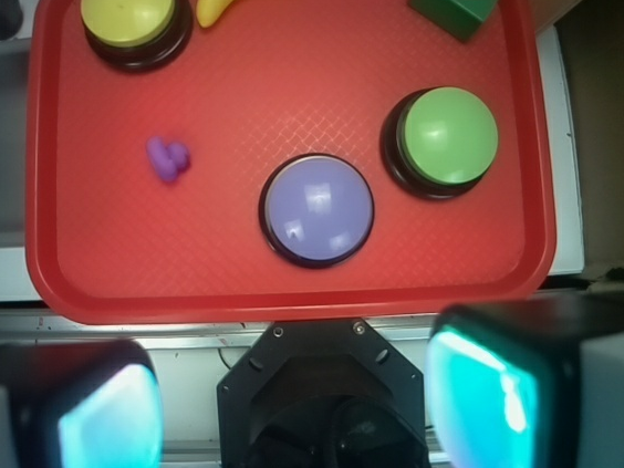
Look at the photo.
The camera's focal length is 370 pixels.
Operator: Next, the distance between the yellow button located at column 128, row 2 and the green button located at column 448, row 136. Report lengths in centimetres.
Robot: 25.2 centimetres
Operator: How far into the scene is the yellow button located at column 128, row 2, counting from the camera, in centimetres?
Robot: 24.7 centimetres
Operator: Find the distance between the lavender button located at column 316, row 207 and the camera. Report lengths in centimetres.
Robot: 25.4 centimetres
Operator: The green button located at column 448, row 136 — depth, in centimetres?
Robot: 26.0 centimetres
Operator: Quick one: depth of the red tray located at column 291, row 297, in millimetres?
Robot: 279 millimetres
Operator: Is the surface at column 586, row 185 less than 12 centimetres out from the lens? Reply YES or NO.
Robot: NO
